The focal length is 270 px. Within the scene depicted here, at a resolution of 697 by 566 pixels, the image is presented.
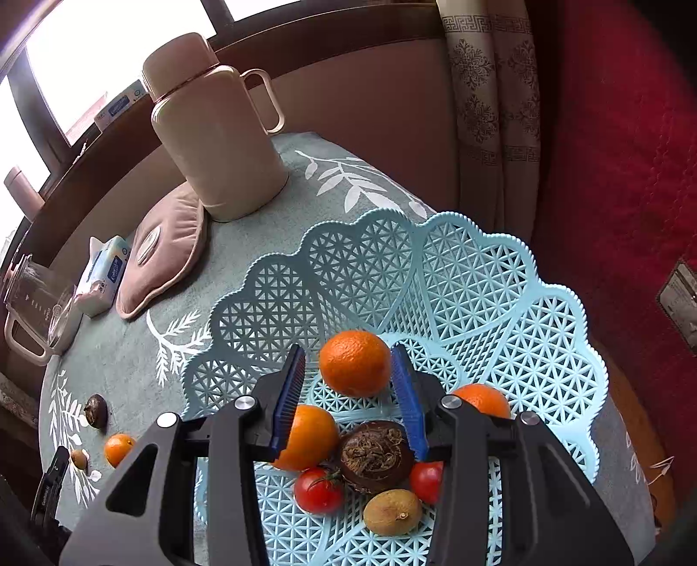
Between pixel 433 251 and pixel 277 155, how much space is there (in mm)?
263

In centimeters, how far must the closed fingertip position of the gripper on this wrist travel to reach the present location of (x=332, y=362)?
0.9

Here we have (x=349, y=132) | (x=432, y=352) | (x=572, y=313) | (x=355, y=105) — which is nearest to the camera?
(x=572, y=313)

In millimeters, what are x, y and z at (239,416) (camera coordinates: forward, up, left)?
(68, -39, 31)

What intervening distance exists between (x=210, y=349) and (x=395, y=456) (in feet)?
0.396

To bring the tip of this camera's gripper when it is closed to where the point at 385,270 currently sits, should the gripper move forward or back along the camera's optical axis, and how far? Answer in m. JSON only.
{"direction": "forward", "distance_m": 0.042}

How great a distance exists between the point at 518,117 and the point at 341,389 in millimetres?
794

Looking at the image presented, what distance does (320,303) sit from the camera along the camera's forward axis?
177 millimetres

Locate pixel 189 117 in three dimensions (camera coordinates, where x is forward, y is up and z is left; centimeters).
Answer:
(20.5, 17.7, 16.4)

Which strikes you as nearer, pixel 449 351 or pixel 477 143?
pixel 449 351

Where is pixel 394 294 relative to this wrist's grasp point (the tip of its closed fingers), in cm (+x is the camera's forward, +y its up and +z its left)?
(4.3, 3.0, -3.0)

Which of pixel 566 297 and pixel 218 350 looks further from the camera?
pixel 218 350

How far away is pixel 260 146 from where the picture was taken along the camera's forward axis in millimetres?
276

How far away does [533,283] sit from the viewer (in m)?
0.115

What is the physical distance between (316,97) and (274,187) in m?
0.340

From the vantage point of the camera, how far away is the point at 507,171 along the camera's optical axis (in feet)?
2.144

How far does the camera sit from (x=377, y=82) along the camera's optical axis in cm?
50.7

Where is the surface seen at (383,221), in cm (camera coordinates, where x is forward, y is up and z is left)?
(15.9, 3.9, -2.3)

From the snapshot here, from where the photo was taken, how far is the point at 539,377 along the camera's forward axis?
10.8cm

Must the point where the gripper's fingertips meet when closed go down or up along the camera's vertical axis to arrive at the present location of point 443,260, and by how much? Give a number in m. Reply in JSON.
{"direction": "up", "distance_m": 0.052}

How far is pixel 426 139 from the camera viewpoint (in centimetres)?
67.6

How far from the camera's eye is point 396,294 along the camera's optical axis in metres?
0.172

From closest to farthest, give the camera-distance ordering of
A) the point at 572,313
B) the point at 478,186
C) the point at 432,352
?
the point at 572,313
the point at 432,352
the point at 478,186

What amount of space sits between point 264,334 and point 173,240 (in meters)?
0.189

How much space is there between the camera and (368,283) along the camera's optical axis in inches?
6.89

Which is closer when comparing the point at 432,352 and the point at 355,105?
the point at 432,352

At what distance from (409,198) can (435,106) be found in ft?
1.949
